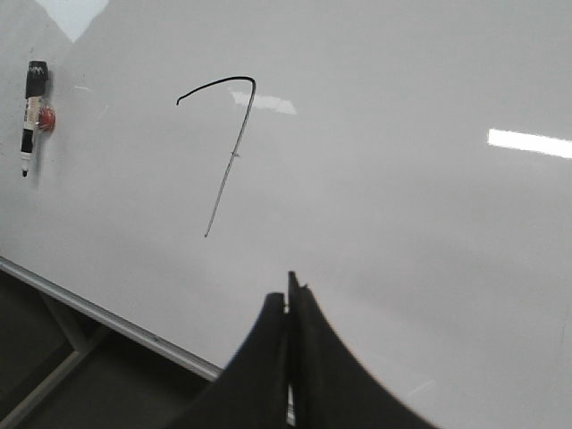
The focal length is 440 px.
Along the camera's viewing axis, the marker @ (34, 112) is 53.7 centimeters out.
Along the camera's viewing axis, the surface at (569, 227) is 30.3 centimeters out.
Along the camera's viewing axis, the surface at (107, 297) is 51.9 centimeters out.
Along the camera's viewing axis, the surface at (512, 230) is 31.7 centimeters out.
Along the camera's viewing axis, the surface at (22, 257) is 58.7 centimeters out.
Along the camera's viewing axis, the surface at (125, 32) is 48.2 centimeters out.
